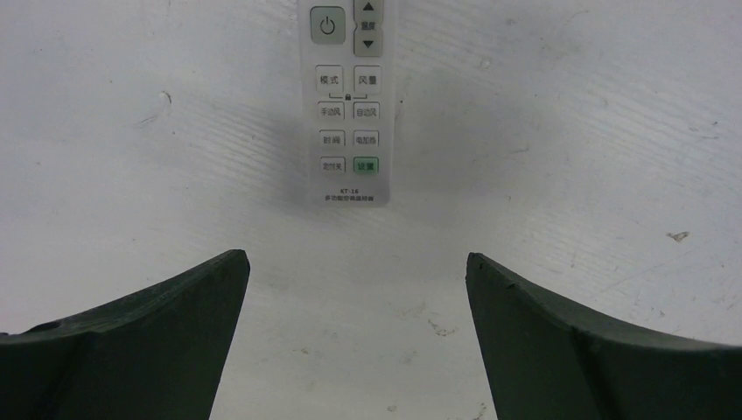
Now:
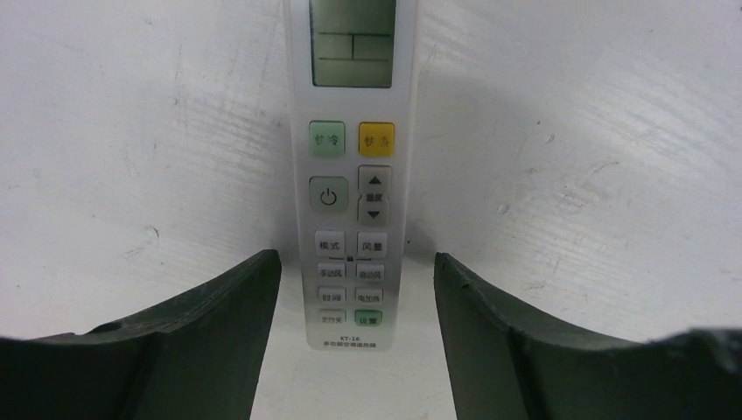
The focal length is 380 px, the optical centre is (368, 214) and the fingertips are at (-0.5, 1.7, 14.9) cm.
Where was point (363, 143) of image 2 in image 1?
out of view
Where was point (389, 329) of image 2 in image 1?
[385, 176]
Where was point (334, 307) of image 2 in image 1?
[334, 154]
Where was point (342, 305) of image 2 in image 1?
[342, 151]
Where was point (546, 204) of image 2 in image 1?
[525, 57]
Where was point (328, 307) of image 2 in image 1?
[329, 154]
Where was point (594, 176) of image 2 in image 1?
[567, 26]
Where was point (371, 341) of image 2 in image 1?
[369, 194]
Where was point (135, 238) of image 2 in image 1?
[148, 105]
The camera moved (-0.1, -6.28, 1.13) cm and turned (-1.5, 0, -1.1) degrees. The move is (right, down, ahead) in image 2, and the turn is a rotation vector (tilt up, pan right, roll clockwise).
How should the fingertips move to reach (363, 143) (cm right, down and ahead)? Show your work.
Match in image 1: out of view, so can't triangulate
Estimated depth: about 10.7 cm
Right of the camera = (x - centre x) * depth / focal length = (363 - 368) * 10.7 / 380 = -0.1 cm
Down from the camera = (y - centre y) * depth / focal length = (143 - 214) * 10.7 / 380 = -2.0 cm
Offset = (right, down, depth) - fingertips = (-0.1, -2.0, 10.7) - (-0.5, 1.7, 14.9) = (0.4, -3.7, -4.2) cm
If I closed now, would that point be between the fingertips? no
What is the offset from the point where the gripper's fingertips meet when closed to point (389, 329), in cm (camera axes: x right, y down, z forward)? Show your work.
Match in image 1: (385, 176)
Lens distortion: small
Without the rotation = (385, 176) rotated by (1.5, 0, 1.1) degrees = (386, 166)
Shift in y = 166 - 329 = -163 px
Pixels from centre = 166 - 214 = -48 px
Depth = (focal length * move down - pixels from centre * move ahead) / shift = (380 * (-6.28) - (-48) * 1.13) / (-163) = (-2386.4 - (-54.24)) / (-163) = -2332.16 / (-163) = 14.3 cm
Right of the camera = (x - centre x) * depth / focal length = (389 - 368) * 14.3 / 380 = 0.8 cm
Down from the camera = (y - centre y) * depth / focal length = (329 - 214) * 14.3 / 380 = 4.3 cm
Offset = (right, down, depth) - fingertips = (0.8, 4.3, 14.3) - (-0.5, 1.7, 14.9) = (1.3, 2.6, -0.6) cm
If I closed now, would that point be between the fingertips? maybe
